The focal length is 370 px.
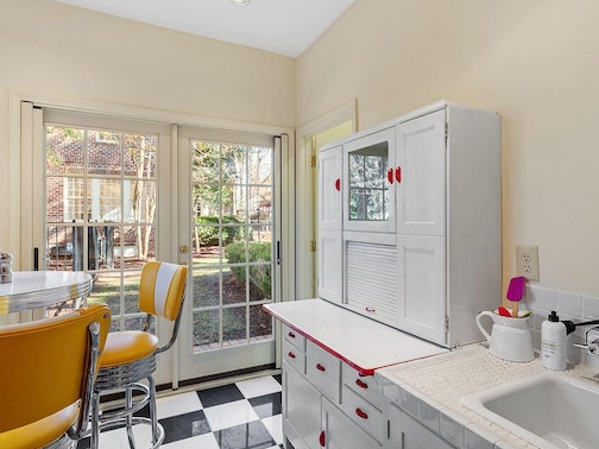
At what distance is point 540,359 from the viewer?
1.28 m

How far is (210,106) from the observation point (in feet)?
9.77

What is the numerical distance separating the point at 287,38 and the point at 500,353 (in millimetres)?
2681

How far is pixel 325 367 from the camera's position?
5.41 ft

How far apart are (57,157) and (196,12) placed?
1401mm

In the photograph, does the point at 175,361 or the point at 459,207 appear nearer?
the point at 459,207

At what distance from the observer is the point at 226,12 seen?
8.55ft

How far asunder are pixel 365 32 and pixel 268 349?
8.54 feet

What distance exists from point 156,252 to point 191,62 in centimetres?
150

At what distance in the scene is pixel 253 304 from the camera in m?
3.23

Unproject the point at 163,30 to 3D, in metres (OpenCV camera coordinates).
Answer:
(-1.02, -1.47, 2.81)

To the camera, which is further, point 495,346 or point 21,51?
point 21,51

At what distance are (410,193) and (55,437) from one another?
1477mm

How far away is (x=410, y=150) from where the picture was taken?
1557 millimetres

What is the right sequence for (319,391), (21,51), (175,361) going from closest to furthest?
(319,391)
(21,51)
(175,361)

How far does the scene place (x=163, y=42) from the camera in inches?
111

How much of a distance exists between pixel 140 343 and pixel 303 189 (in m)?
1.80

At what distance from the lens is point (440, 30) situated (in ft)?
5.86

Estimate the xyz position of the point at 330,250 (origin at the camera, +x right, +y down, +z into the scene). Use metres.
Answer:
(0.19, 0.15, 2.18)

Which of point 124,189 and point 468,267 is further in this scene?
point 124,189

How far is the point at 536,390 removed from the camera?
111cm

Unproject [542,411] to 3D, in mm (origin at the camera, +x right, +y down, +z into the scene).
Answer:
(739, 568, 1103)

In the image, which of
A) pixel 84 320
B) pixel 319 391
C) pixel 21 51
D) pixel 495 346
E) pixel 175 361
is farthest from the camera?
pixel 175 361
